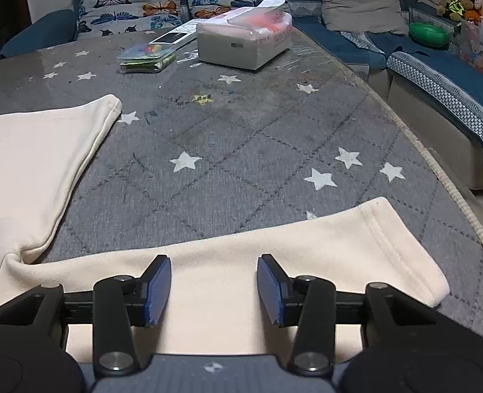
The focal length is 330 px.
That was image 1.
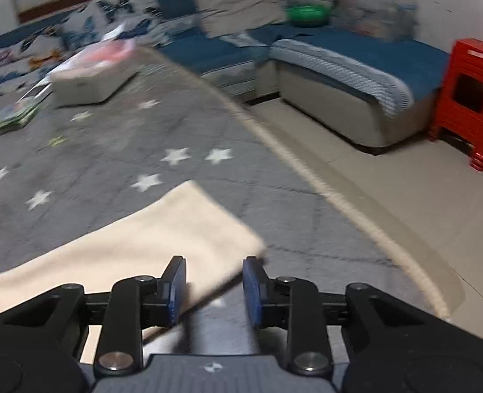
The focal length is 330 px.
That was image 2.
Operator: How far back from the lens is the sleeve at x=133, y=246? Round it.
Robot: 7 inches
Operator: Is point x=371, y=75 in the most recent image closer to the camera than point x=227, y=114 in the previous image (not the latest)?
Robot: no
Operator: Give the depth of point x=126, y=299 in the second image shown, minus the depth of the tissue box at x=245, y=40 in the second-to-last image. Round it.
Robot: -11 inches
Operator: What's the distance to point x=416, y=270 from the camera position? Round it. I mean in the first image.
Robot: 6 inches
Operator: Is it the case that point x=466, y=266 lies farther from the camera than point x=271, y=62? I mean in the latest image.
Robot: no
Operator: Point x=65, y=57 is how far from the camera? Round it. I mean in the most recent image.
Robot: 63 inches
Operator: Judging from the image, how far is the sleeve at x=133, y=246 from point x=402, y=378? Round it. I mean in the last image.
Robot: 6 inches
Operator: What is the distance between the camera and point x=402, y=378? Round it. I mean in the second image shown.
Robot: 2 inches
